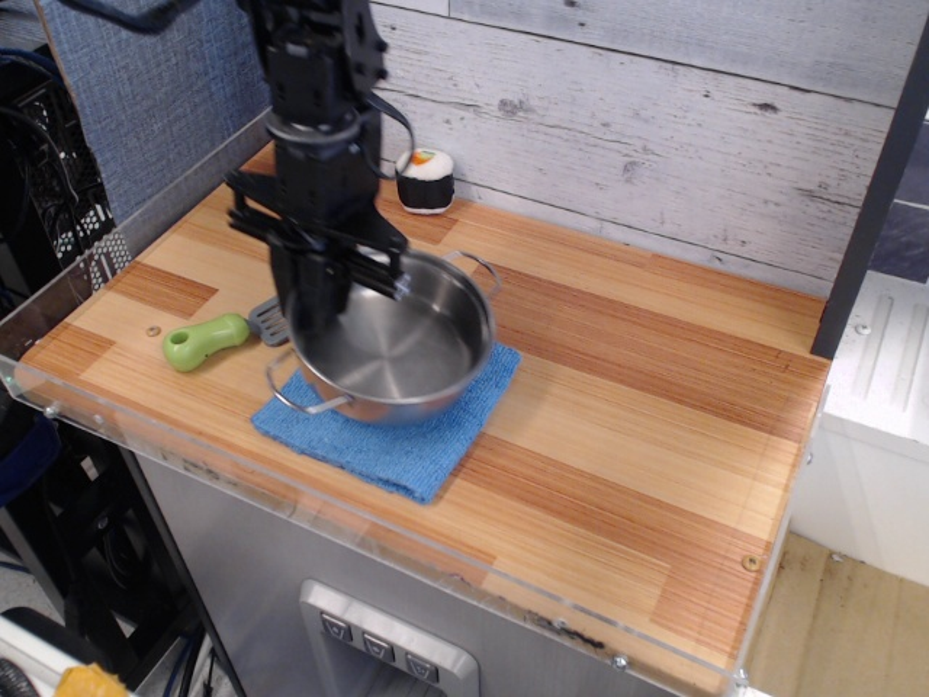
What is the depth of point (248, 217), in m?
0.437
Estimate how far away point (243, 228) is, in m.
0.442
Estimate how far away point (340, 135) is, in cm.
37.7
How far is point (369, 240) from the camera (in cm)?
39.5
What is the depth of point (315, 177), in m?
0.388
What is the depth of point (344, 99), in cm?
37.8
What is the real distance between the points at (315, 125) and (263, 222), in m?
0.075
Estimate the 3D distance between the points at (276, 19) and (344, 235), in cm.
9.6
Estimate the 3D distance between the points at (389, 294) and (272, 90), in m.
0.102
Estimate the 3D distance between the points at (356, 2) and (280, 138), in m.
0.065
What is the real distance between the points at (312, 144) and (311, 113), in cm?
1.3
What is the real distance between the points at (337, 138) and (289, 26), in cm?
5.1
